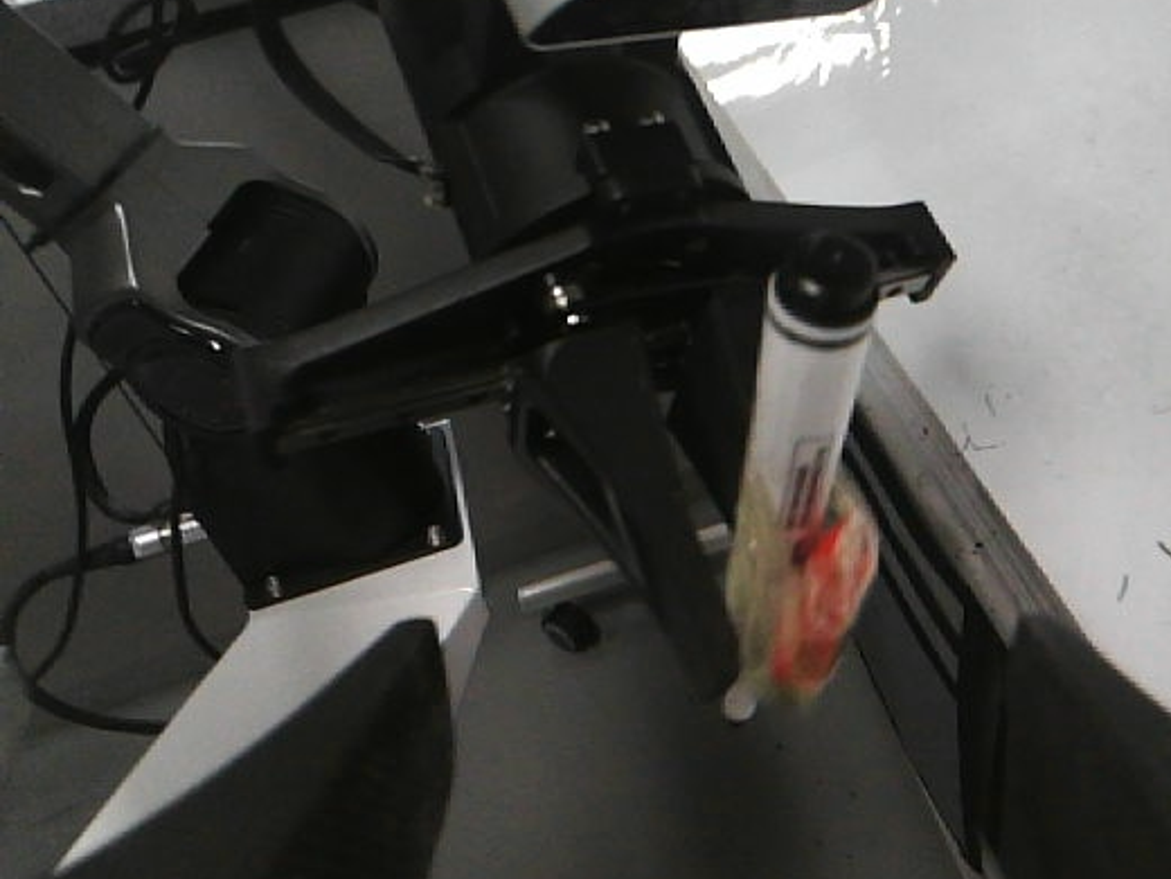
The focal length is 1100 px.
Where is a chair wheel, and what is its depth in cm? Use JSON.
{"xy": [568, 625], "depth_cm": 129.5}
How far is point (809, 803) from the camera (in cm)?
112.5
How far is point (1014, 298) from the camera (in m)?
0.342
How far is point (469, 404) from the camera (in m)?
0.218
